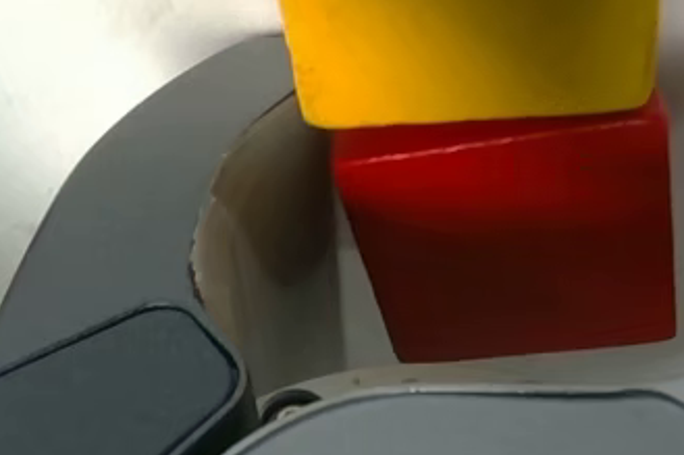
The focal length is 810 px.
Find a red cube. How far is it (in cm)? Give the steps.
Location: (514, 235)
Opposite edges: (359, 252), (669, 216)
Apparent size = √((669 - 359)² + (252 - 216)²) = 312 px
Physical size ≈ 3.9 cm
Depth = focal length × physical size / apparent size = 810 × 3.9 / 312 = 10.1 cm
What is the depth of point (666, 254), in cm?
10.4
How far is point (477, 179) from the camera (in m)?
0.10
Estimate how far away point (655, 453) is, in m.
0.06
